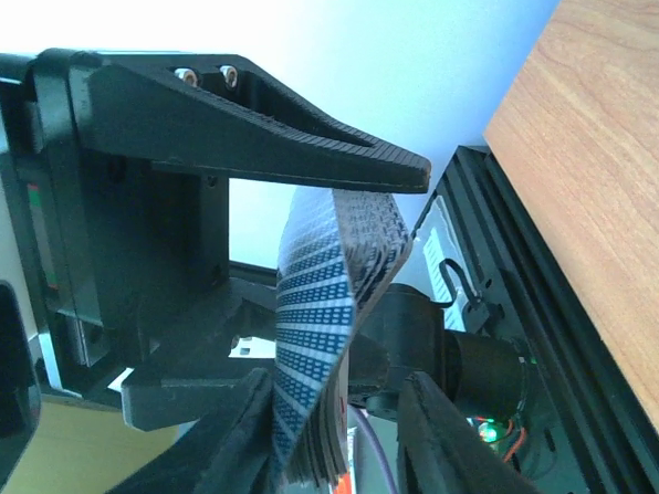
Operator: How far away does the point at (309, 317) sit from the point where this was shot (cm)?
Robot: It's 8.2 centimeters away.
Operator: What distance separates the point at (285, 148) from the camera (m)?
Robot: 0.097 meters from the camera.
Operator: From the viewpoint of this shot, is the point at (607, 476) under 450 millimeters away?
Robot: Yes.
